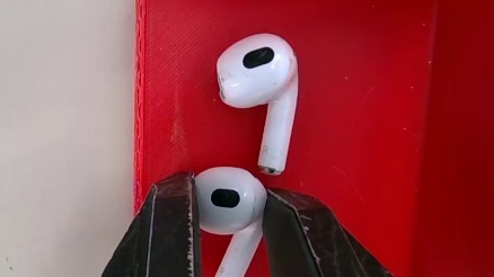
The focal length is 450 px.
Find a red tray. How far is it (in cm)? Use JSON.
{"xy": [405, 1], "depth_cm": 10.3}
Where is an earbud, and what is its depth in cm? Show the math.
Location: (257, 66)
Edges: (227, 104), (296, 104)
Size in the image = 296 − 227 = 69 px
Real size ≈ 1.5 cm
Distance = focal length × real size / size in the image = 450 × 1.5 / 69 = 9.8 cm
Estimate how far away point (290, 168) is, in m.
0.108
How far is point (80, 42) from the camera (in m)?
0.098
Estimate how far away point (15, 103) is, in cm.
10.0
